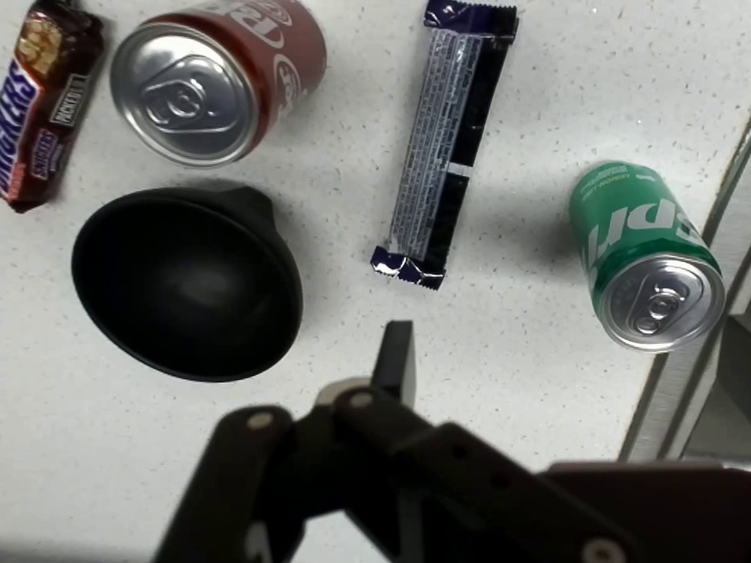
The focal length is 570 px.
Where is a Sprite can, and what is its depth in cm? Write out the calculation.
Position in the image: (636, 235)
Edges: (584, 271), (702, 239)
Apparent span = √((702 - 584)² + (271 - 239)²) = 122 px
Physical span ≈ 5.1 cm
Depth = focal length · physical span / apparent span = 570 · 5.1 / 122 = 23.8 cm
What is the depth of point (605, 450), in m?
0.433
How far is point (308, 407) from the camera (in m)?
0.433
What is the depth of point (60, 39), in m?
0.286
